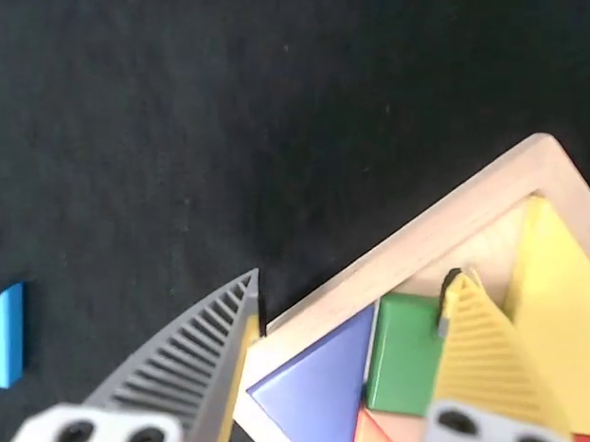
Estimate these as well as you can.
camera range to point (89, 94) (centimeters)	11.7
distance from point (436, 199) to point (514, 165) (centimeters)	2.0
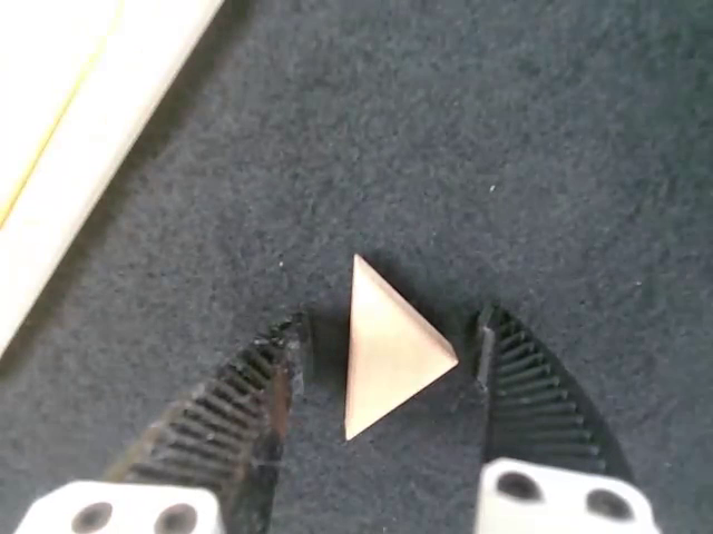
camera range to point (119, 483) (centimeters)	7.8
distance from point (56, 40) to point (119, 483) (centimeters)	7.5
